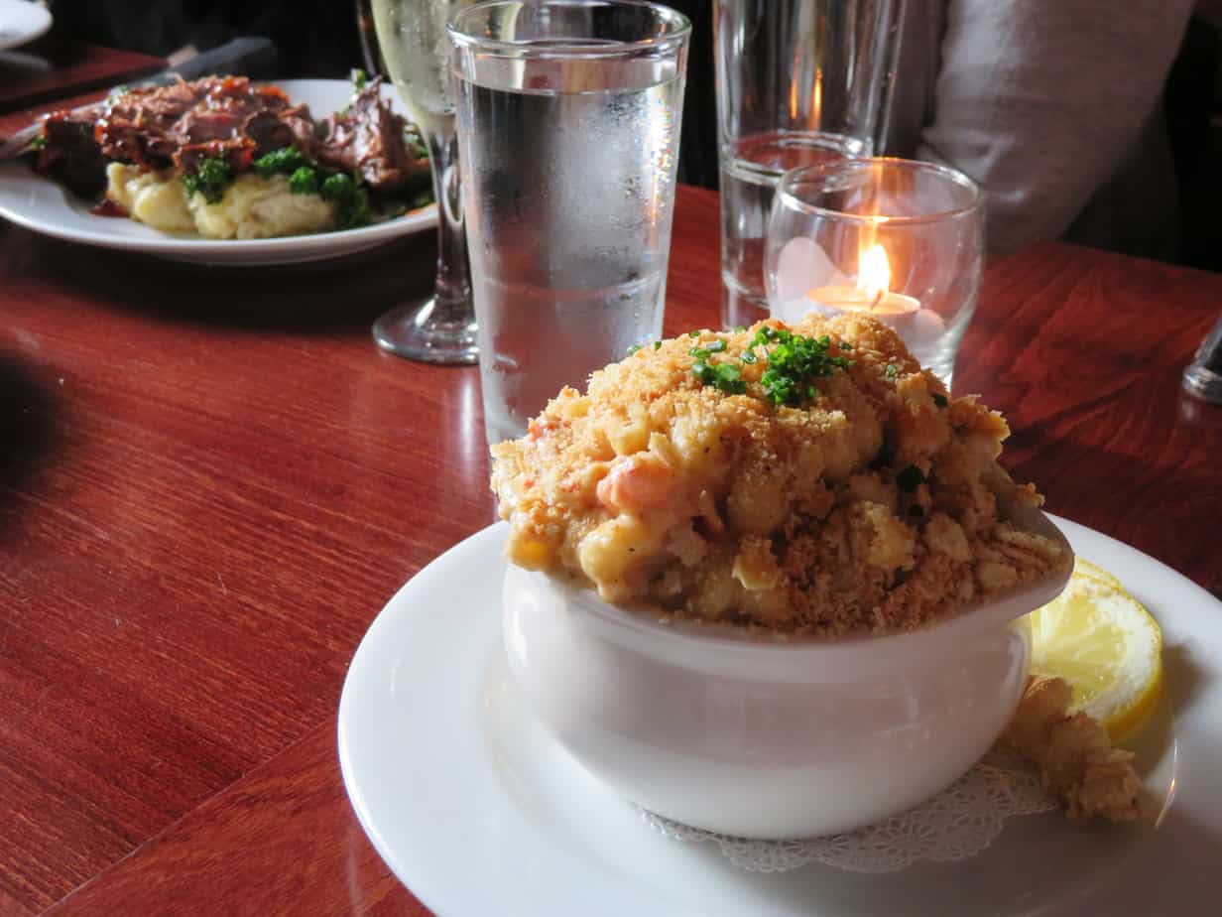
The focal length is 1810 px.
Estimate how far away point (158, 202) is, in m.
0.69
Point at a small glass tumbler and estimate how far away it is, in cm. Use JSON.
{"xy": [880, 251], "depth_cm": 56.4}
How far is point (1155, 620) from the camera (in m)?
0.41
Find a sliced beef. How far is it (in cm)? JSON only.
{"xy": [227, 132], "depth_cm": 72.4}
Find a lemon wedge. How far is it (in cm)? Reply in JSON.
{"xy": [1100, 648], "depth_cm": 40.6}
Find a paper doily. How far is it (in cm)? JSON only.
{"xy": [902, 833], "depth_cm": 36.8}
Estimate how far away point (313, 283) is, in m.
0.70
